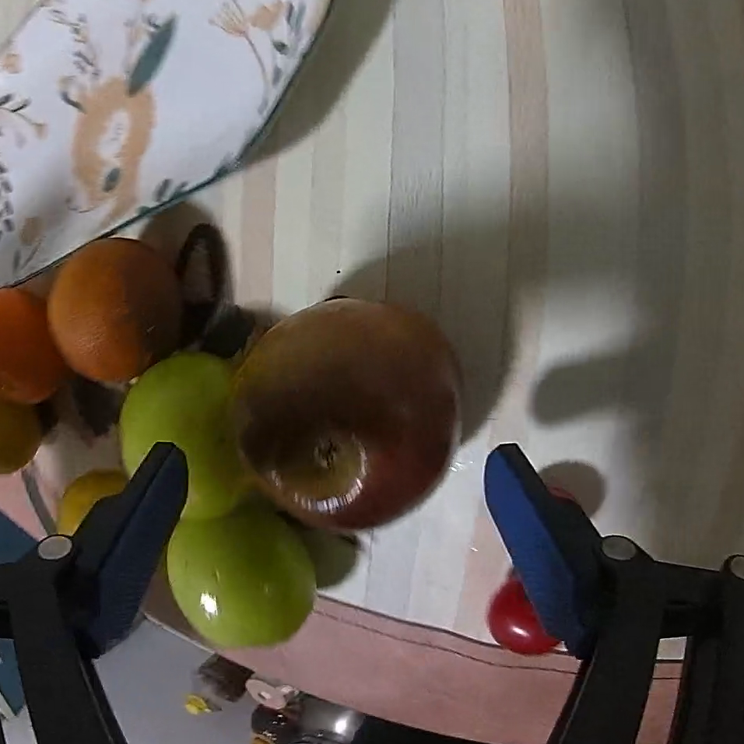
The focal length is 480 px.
Q1. Taking x to grow rightward, would the offset dx = x_object - x_centre for the brownish-orange fruit at (114,302) be negative or positive?
A1. Negative

Q2. If this photo were mirrored left-to-right, would the dark red apple at (348,393) appear on the left or right of the brownish-orange fruit at (114,302)?
A2. Left

Q3. Is the part of the oval floral plate at (141,80) lost if only the left half of the frame is kept?
A3. No

